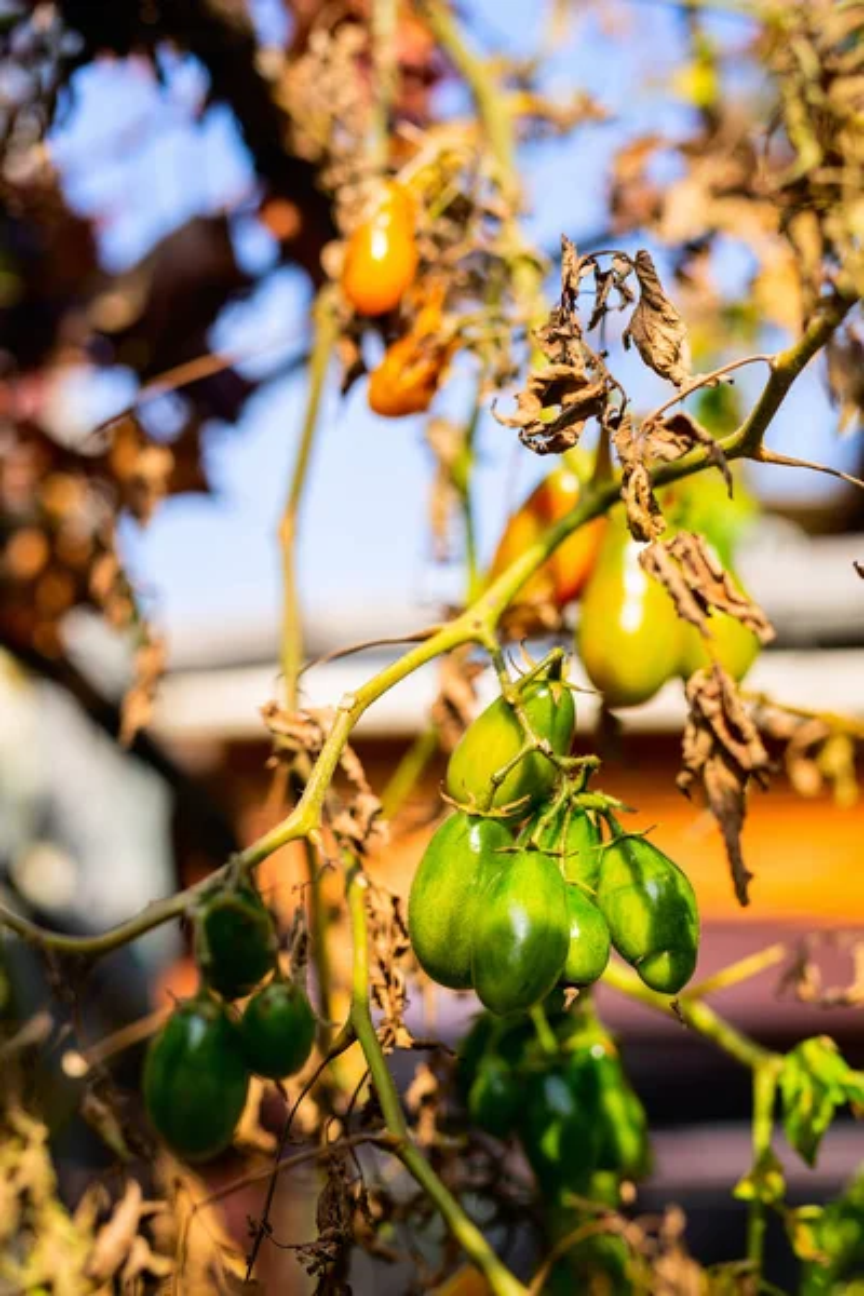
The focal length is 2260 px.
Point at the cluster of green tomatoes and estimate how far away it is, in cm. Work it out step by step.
Pixel: (543, 867)
Endpoints: (487, 711), (586, 983)
Span in pixels = sqrt((586 - 487)^2 + (983 - 711)^2) = 289 px
Physical span: about 7.4 cm
Distance = focal length * physical span / span in pixels = 2260 * 7.4 / 289 = 57.9 cm
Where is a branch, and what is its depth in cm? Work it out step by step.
Pixel: (692, 1018)
Endpoints: (605, 970), (776, 1059)
Span in pixels = sqrt((776 - 605)^2 + (1059 - 970)^2) = 193 px
Physical span: about 6.5 cm
Distance = focal length * physical span / span in pixels = 2260 * 6.5 / 193 = 76.1 cm
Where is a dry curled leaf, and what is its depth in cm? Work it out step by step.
Pixel: (722, 761)
Endpoints: (711, 668), (744, 903)
Span in pixels = sqrt((744 - 711)^2 + (903 - 668)^2) = 237 px
Physical span: about 6.5 cm
Distance = focal length * physical span / span in pixels = 2260 * 6.5 / 237 = 62.0 cm
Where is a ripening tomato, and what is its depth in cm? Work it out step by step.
Pixel: (627, 625)
Endpoints: (616, 519), (636, 705)
Span in pixels = sqrt((636 - 616)^2 + (705 - 519)^2) = 187 px
Physical span: about 5.9 cm
Distance = focal length * physical span / span in pixels = 2260 * 5.9 / 187 = 71.3 cm
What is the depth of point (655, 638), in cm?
70.9
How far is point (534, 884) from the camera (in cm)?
55.8
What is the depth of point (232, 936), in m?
0.609
